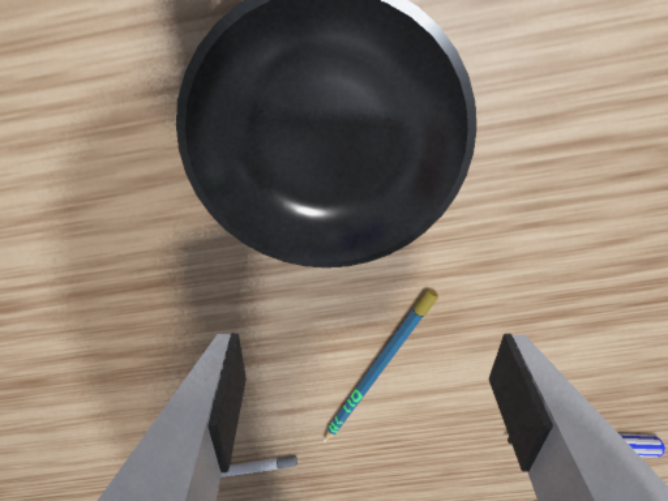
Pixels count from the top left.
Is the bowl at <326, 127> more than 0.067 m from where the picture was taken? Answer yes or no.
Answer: Yes.
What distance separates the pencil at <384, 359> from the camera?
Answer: 0.233 m.
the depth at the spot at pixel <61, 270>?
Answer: 0.203 m.
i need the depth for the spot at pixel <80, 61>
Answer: 0.150 m.
